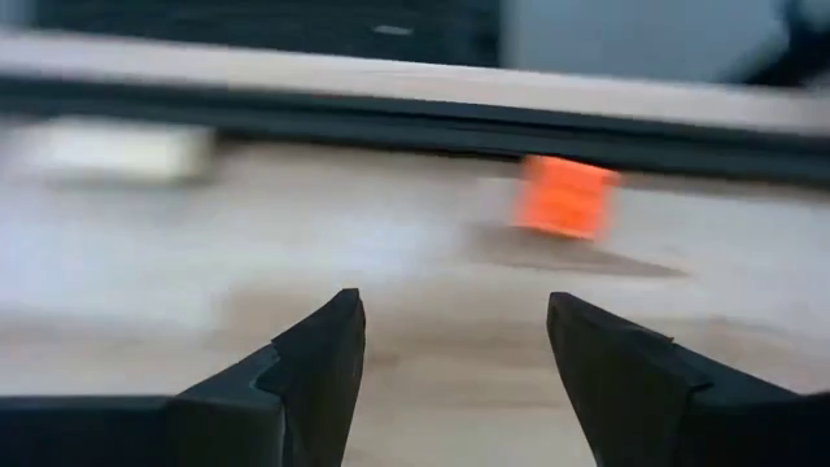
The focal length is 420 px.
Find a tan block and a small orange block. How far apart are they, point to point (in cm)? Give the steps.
Tan block: at (117, 148), depth ≈ 19.7 cm
Small orange block: at (568, 195), depth ≈ 18.4 cm
Offset in the image plane ≈ 20.9 cm
Depth offset = 19.7 − 18.4 = 1.3 cm
Straight-line distance = √(offset in the image plane² + depth offset²) = √(20.9² + 1.3²) = 20.9 cm
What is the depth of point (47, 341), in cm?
20.6
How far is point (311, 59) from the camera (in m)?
0.207
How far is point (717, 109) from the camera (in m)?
0.190
